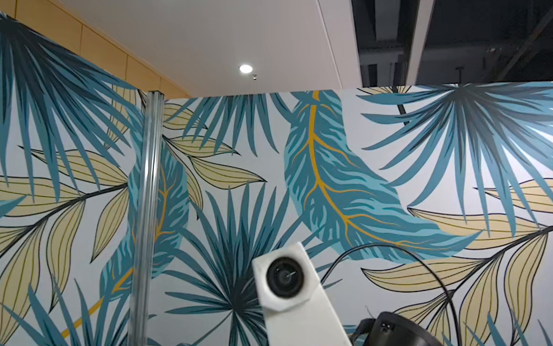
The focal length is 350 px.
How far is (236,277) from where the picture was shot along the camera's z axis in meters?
0.829

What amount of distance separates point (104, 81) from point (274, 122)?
391 millimetres

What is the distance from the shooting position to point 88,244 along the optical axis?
0.750 m

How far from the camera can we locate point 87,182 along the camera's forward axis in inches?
29.72

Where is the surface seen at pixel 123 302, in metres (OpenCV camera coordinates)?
(-0.378, 0.301, 0.849)

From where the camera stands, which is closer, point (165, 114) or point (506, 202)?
point (506, 202)

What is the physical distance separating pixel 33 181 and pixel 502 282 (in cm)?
90.1

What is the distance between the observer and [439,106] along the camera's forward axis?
75.9 centimetres

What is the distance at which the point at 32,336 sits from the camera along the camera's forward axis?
621mm

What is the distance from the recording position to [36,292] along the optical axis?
24.93 inches

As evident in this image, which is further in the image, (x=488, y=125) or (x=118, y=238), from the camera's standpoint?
(x=118, y=238)

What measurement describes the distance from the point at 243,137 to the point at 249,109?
65 mm

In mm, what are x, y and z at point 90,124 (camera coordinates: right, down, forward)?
(-401, -95, 767)

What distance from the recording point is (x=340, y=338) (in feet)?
0.625

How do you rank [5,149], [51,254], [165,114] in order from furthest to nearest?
[165,114]
[51,254]
[5,149]

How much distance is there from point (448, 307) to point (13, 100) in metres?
0.880

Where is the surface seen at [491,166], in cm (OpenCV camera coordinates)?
(42.6, -0.9, 71.9)

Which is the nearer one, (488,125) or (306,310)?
(306,310)

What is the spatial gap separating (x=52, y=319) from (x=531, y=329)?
919 mm

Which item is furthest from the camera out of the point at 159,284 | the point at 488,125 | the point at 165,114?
the point at 165,114

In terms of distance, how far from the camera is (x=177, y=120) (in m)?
0.936

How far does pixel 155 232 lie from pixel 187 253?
0.348 feet

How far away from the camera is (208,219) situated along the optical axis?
2.856 ft
